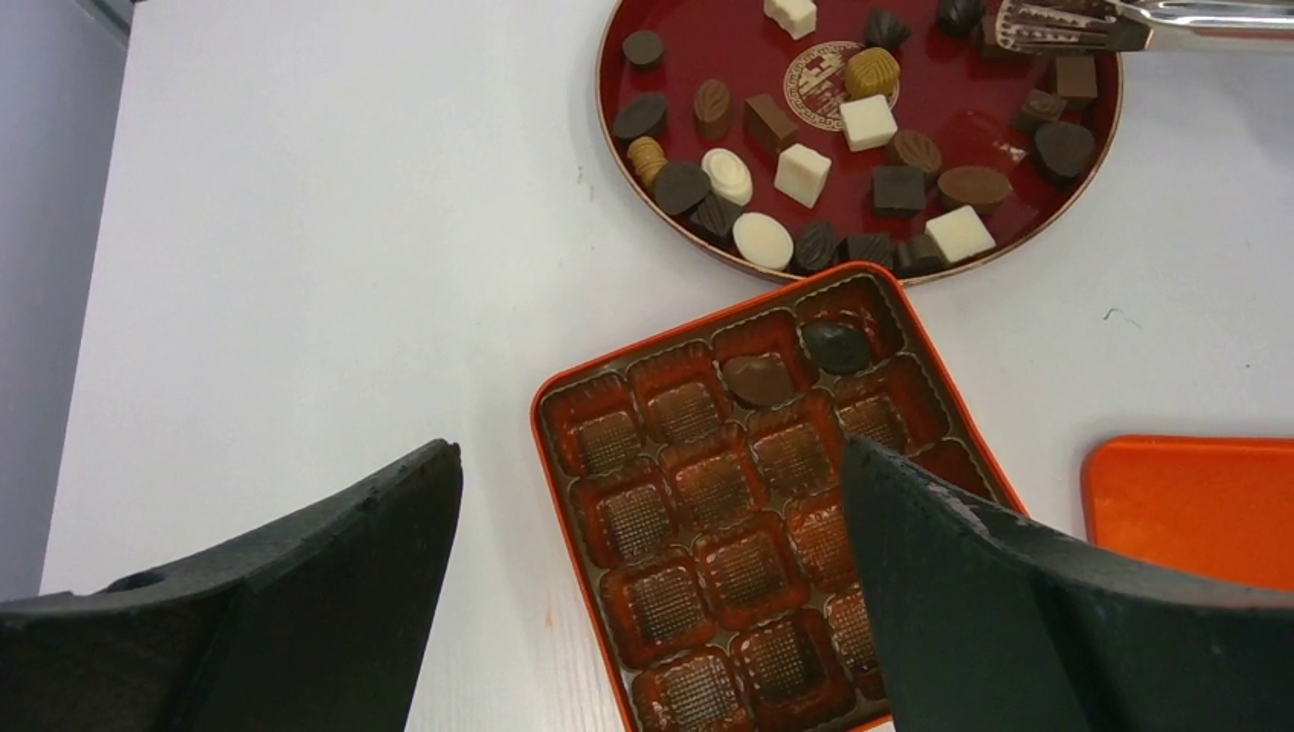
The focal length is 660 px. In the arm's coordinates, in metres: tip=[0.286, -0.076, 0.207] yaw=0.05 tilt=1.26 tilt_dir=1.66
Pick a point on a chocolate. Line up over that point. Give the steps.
Chocolate: at (640, 118)
Where the gripper would land: (698, 546)
Offset right in the picture ≈ -0.028 m
Offset up in the picture ≈ 0.251 m
Picture right, in the arm's axes = (cos(yaw), sin(yaw)) = (cos(0.05), sin(0.05)) = (0.999, 0.050)
Picture up, in the arm's axes = (-sin(yaw), cos(yaw)) = (-0.050, 0.999)
Move = offset right × picture right + offset up × picture up = -0.028 × (0.999, 0.050) + 0.251 × (-0.050, 0.999) = (-0.041, 0.249) m
Goal = tip + move = (0.286, -0.076) + (-0.041, 0.249) = (0.245, 0.173) m
Distance to move = √((-0.041)² + 0.249²) = 0.252 m
Already lined up (within 0.02 m)? 0.252 ≥ 0.02, so no
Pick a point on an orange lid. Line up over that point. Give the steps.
Orange lid: at (1187, 496)
Where the gripper would land: (698, 546)
Offset right in the picture ≈ 0.233 m
Offset up in the picture ≈ 0.018 m
Picture right, in the arm's axes = (cos(yaw), sin(yaw)) = (cos(0.05), sin(0.05)) = (0.999, 0.050)
Picture up, in the arm's axes = (-sin(yaw), cos(yaw)) = (-0.050, 0.999)
Move = offset right × picture right + offset up × picture up = 0.233 × (0.999, 0.050) + 0.018 × (-0.050, 0.999) = (0.232, 0.030) m
Goal = tip + move = (0.286, -0.076) + (0.232, 0.030) = (0.518, -0.046) m
Distance to move = √(0.232² + 0.030²) = 0.234 m
Already lined up (within 0.02 m)? 0.234 ≥ 0.02, so no
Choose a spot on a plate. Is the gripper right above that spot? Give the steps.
Plate: at (963, 90)
Where the gripper would land: (698, 546)
Offset right in the picture ≈ 0.168 m
Offset up in the picture ≈ 0.263 m
Picture right, in the arm's axes = (cos(yaw), sin(yaw)) = (cos(0.05), sin(0.05)) = (0.999, 0.050)
Picture up, in the arm's axes = (-sin(yaw), cos(yaw)) = (-0.050, 0.999)
Move = offset right × picture right + offset up × picture up = 0.168 × (0.999, 0.050) + 0.263 × (-0.050, 0.999) = (0.155, 0.271) m
Goal = tip + move = (0.286, -0.076) + (0.155, 0.271) = (0.441, 0.195) m
Distance to move = √(0.155² + 0.271²) = 0.312 m
Lined up (within 0.02 m)? 0.312 ≥ 0.02, so no
